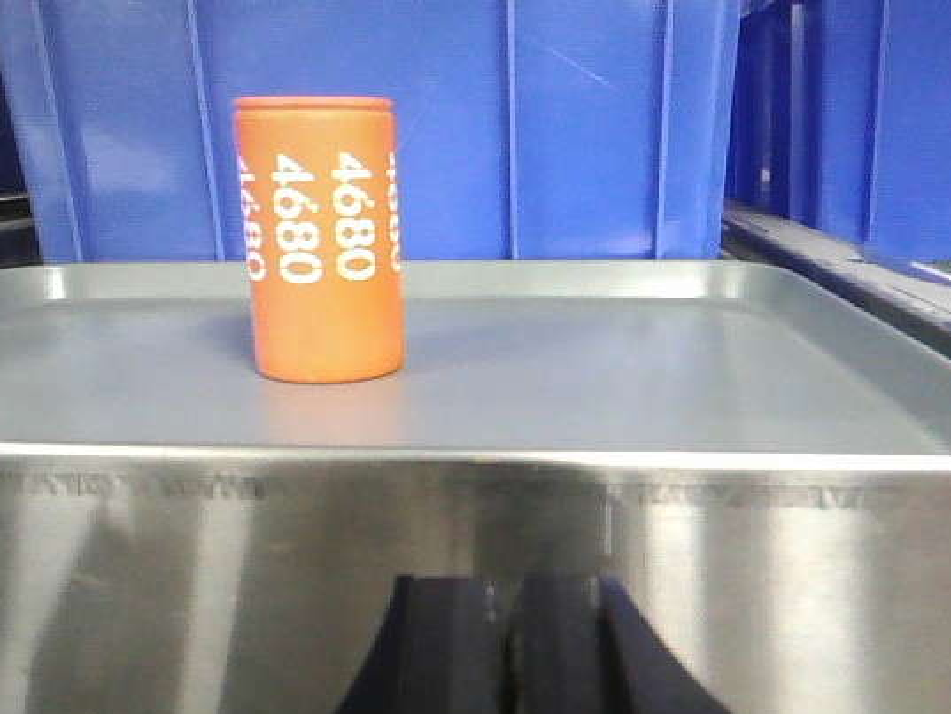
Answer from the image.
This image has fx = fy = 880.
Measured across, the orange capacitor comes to 44 millimeters.
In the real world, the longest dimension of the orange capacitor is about 79 millimeters.
